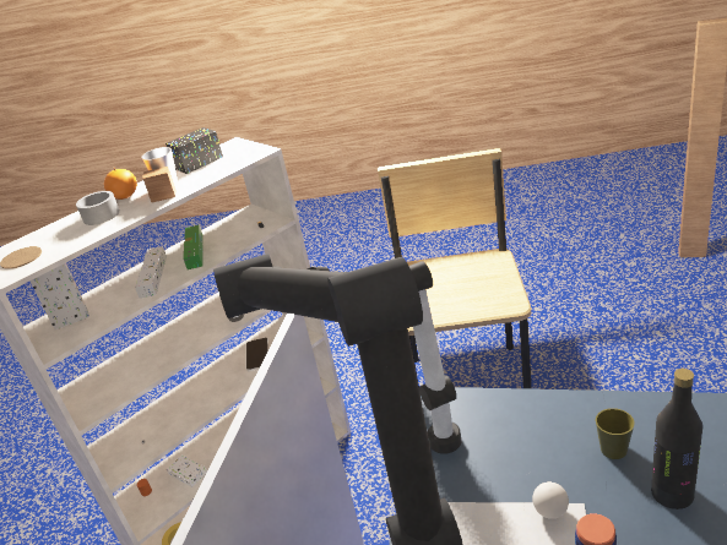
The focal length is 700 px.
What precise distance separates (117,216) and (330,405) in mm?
1110

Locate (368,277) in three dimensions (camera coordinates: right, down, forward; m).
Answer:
(0.006, 0.007, 0.935)

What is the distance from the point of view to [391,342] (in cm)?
96.2

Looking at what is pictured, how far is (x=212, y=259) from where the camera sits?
1.934m

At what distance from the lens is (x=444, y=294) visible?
7.728 feet

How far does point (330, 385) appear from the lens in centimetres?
241.0

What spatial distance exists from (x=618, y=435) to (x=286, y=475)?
70.9 centimetres

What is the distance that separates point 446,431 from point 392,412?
0.512 metres

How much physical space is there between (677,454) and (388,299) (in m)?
0.668

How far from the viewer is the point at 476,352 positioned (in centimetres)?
278.6

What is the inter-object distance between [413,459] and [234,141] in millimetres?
1289

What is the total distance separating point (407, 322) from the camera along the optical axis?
0.947 m

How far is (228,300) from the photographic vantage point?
127.0cm

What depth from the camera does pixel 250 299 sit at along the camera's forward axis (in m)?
1.236

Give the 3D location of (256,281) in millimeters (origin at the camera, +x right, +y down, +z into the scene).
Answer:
(-185, 15, 1207)

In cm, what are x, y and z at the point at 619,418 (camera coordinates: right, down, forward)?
(52.7, 30.0, 142.8)

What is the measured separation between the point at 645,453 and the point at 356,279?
0.842 m

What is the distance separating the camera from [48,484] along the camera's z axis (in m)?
2.567
